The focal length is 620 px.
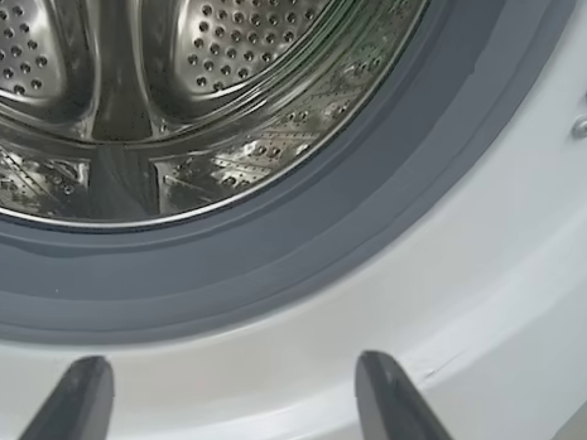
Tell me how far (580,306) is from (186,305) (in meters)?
0.174

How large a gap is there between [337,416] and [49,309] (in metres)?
0.146

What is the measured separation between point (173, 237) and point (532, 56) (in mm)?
172

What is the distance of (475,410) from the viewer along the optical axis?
11.73 inches

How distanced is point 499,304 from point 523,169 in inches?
2.45

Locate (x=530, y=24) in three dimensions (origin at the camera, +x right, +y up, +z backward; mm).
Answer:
(83, 68, -236)

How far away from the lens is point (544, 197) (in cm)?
27.4

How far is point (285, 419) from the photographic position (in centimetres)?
29.1

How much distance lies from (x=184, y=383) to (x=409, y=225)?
123 mm

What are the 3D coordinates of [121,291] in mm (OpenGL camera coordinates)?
(-75, -31, -263)

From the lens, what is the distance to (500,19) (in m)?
0.234

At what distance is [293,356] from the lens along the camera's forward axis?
0.282 m

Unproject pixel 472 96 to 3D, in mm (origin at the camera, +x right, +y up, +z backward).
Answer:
(66, 45, -246)

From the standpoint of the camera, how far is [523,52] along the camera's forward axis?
24.0cm

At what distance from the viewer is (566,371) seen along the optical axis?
0.291 metres

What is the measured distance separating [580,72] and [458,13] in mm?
50

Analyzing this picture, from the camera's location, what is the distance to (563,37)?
24.3 cm

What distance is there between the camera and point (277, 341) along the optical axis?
0.910ft
